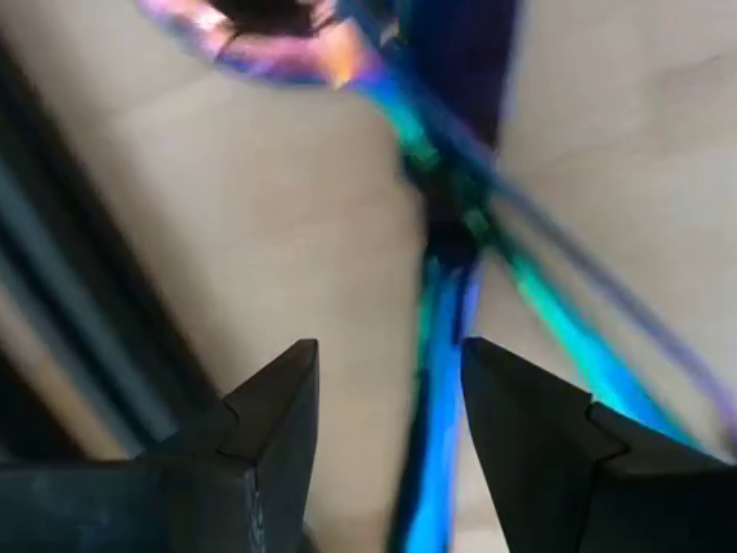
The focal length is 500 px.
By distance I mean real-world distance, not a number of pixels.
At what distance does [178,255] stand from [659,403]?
0.406ft

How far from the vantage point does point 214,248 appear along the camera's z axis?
11.8cm

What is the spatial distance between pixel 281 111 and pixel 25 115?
0.194 feet

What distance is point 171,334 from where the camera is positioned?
0.129 metres

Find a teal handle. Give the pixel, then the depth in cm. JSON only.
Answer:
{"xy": [436, 383], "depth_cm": 12.7}

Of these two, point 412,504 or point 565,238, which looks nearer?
point 565,238

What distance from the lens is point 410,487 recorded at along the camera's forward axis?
0.143 m

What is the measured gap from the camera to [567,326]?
0.388 ft

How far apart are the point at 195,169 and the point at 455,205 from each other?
5.9cm

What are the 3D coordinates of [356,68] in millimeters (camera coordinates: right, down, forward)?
(-2, -42, 99)

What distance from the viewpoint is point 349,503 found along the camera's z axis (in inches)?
5.84

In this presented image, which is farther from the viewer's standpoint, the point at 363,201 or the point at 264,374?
the point at 363,201

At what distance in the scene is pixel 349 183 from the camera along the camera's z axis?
10.9 cm

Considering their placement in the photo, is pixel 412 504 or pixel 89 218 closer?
pixel 89 218

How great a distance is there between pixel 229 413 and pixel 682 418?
114 millimetres

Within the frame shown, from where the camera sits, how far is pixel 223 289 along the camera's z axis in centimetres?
12.3

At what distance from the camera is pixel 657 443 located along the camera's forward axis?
2.55 inches

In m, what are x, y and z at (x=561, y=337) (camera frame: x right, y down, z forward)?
(0.046, 0.014, 0.120)
